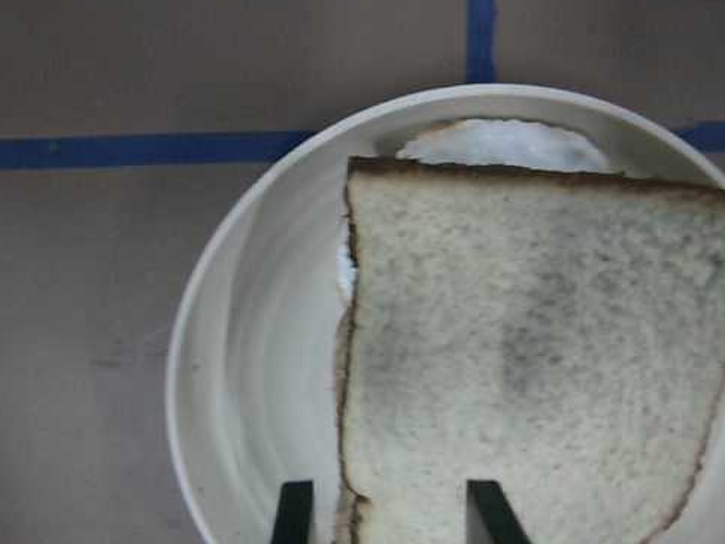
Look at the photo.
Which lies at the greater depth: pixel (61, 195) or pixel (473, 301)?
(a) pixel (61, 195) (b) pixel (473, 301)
a
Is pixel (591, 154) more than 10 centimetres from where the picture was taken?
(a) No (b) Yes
b
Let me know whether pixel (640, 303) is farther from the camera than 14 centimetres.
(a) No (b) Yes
b
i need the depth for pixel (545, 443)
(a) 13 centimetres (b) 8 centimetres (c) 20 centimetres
c
